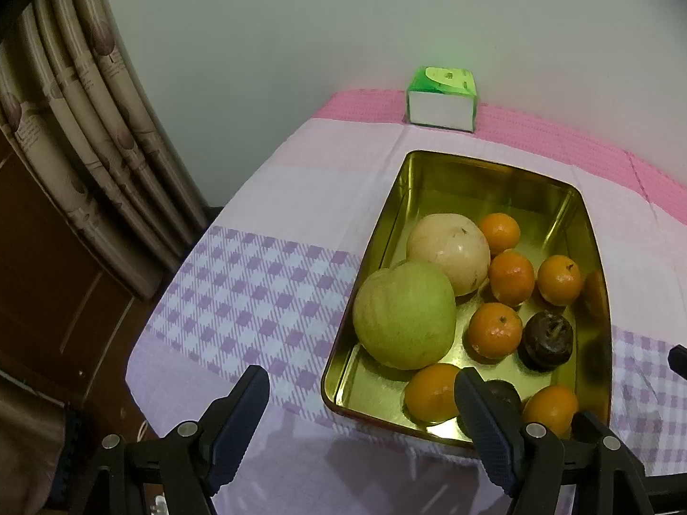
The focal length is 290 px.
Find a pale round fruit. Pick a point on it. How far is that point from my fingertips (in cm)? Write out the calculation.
Where the fingertips would meet: at (359, 366), depth: about 13.1 cm
Pale round fruit: at (447, 241), depth: about 19.2 cm
Ahead = object depth - fingertip depth = 19.2 - 13.1 = 6.1 cm
Right of the fingertips: about 6.0 cm
Down from the fingertips: about -6.9 cm
Straight-line distance = sqrt(ahead^2 + right^2 + down^2) = sqrt(6.1^2 + 6.0^2 + (-6.9)^2) = 11.0 cm
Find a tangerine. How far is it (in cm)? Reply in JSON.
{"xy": [495, 330], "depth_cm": 17.6}
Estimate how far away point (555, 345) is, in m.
0.166
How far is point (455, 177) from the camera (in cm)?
26.5
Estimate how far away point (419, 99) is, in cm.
33.6
